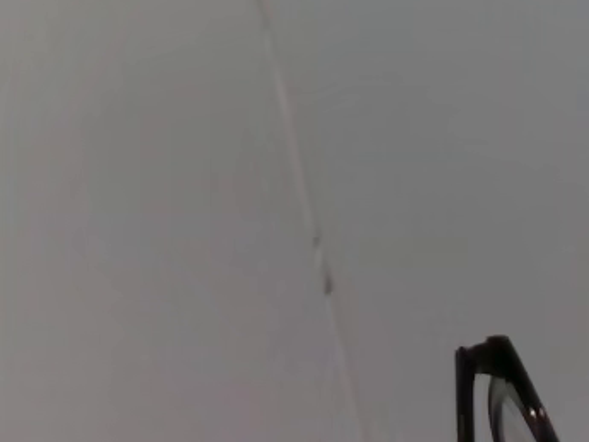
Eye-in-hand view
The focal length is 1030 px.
- Report the depth value at the spot at pixel (142, 209). In m, please.
- Close to 0.677 meters.
- Depth to the spot at pixel (572, 393), please. In m, please.
- Close to 0.707 meters.
- How far does the camera sit from the spot at pixel (420, 91) in m?
- 0.705 meters, roughly.
- What's the distance to the spot at pixel (333, 41) from the camera position in m?
- 0.699 meters.
- What is the Euclidean distance between the spot at pixel (448, 297) and the spot at pixel (142, 209) in m?
- Just about 0.213 meters.
- how far away is the spot at pixel (186, 11) from the camera in this shot
In m, please.
- It's roughly 0.688 meters from the lens.
